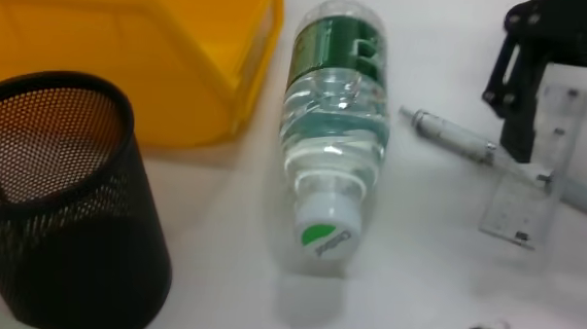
In reality, the bottle cap at pixel 330,221 is 30 mm wide.
The real-world distance between the bottle cap at pixel 330,221 and the trash can at pixel 36,172 is approximately 139 mm.
